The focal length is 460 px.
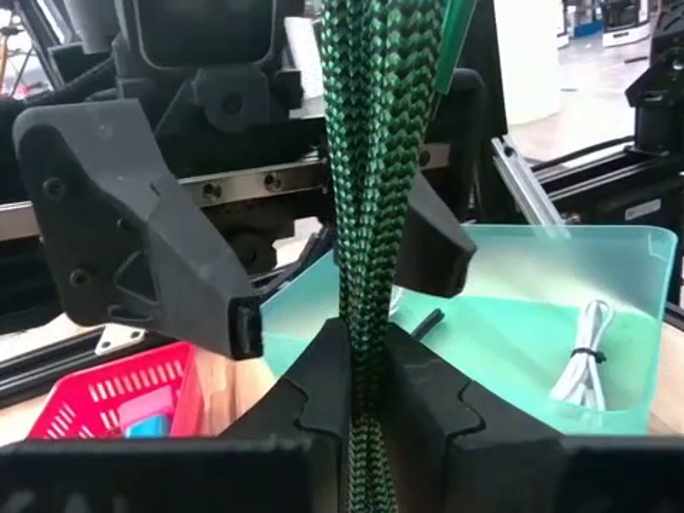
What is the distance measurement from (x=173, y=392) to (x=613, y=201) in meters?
0.49

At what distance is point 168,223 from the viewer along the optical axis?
0.09m

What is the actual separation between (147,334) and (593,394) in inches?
15.31

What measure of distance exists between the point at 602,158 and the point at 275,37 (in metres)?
0.56

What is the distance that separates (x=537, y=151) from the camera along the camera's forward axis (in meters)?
2.97

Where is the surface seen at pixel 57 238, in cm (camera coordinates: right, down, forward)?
(-7.1, -0.4, 11.2)

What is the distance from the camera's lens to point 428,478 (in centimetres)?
6.4

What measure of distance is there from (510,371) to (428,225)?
0.852ft

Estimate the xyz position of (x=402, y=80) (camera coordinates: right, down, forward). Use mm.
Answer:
(9, -25, 66)

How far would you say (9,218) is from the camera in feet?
0.39

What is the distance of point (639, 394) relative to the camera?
0.28 metres

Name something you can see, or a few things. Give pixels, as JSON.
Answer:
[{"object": "green braided cord", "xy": [361, 214]}]

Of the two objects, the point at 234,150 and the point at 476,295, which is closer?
the point at 234,150

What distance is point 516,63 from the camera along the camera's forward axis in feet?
11.32

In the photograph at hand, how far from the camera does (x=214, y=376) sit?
15.56 inches

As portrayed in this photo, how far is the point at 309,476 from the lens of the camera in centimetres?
3.5

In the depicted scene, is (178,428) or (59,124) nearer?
(59,124)

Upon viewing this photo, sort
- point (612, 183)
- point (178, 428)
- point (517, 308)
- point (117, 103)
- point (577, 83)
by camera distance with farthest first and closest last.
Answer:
point (577, 83) > point (612, 183) > point (517, 308) > point (178, 428) > point (117, 103)
